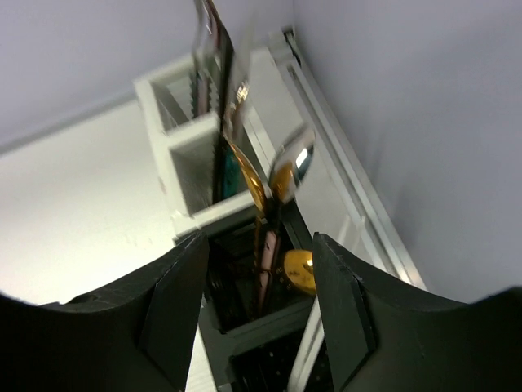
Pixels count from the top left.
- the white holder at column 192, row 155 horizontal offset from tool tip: left: 6.7 cm
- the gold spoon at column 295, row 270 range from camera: 24.5 cm
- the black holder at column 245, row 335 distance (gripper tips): 11.8 cm
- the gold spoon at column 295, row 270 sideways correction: right: 2.8 cm
